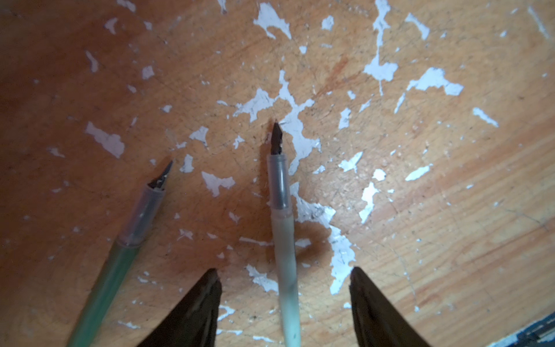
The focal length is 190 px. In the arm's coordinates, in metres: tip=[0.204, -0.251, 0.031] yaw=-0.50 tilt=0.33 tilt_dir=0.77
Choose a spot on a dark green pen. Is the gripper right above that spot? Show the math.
Dark green pen: at (120, 255)
Spot straight below the gripper: (279, 266)
Error right in the image ≈ -0.078 m
Error up in the image ≈ 0.011 m
Image right, in the arm's axes = (cos(yaw), sin(yaw)) = (cos(-0.50), sin(-0.50)) = (0.878, -0.479)
Image up, in the arm's axes = (-sin(yaw), cos(yaw)) = (0.479, 0.878)
Move = error right · image right + error up · image up = -0.078 · (0.878, -0.479) + 0.011 · (0.479, 0.878) = (-0.063, 0.047) m
Goal = tip + move = (0.204, -0.251) + (-0.063, 0.047) = (0.141, -0.204) m
Distance to move = √((-0.063)² + 0.047²) = 0.079 m
Lined up (within 0.02 m)? 0.079 ≥ 0.02, so no
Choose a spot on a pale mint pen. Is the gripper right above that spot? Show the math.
Pale mint pen: at (285, 240)
Spot straight below the gripper: (279, 266)
Error right in the image ≈ 0.004 m
Error up in the image ≈ 0.014 m
Image right, in the arm's axes = (cos(yaw), sin(yaw)) = (cos(-0.50), sin(-0.50)) = (0.878, -0.479)
Image up, in the arm's axes = (-sin(yaw), cos(yaw)) = (0.479, 0.878)
Move = error right · image right + error up · image up = 0.004 · (0.878, -0.479) + 0.014 · (0.479, 0.878) = (0.010, 0.010) m
Goal = tip + move = (0.204, -0.251) + (0.010, 0.010) = (0.214, -0.241) m
Distance to move = √(0.010² + 0.010²) = 0.014 m
Lined up (within 0.02 m)? 0.014 < 0.02, so yes
